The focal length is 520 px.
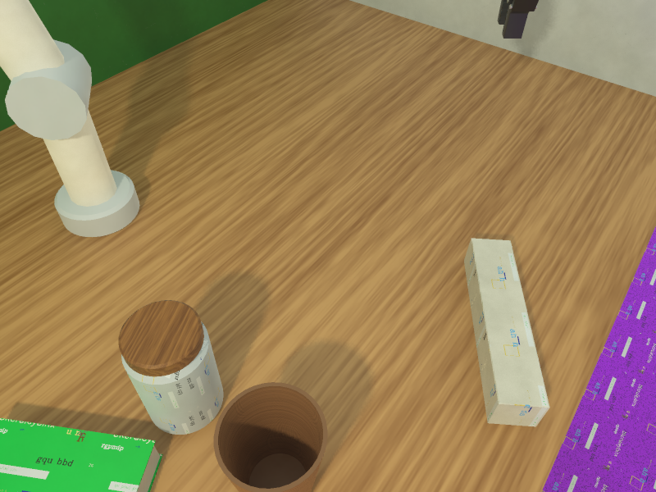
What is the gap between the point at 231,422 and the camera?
0.372 meters

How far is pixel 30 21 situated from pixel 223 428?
38.5 centimetres

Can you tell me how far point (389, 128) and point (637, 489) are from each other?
1122 millimetres

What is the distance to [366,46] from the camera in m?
0.942

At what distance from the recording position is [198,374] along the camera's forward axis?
39.6 centimetres

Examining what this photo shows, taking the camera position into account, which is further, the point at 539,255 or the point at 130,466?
the point at 539,255

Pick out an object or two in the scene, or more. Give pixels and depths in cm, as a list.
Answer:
- cup (271,439): 42.1 cm
- box (503,336): 47.9 cm
- jar (172,366): 37.2 cm

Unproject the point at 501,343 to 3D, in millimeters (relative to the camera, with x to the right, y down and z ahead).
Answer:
(158, 88, 474)

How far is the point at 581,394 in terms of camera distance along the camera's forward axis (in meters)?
0.484

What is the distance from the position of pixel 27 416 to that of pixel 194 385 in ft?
0.584

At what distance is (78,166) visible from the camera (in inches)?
21.75

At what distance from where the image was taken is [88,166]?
1.835 ft

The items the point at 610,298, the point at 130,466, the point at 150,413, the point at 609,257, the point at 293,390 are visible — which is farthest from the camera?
the point at 609,257

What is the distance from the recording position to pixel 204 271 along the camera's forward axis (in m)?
0.576

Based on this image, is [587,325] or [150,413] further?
[587,325]

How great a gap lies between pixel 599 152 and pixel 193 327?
62.8cm

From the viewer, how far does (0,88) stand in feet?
2.364

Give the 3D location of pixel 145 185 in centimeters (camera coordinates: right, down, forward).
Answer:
(-23.5, -7.8, 67.2)
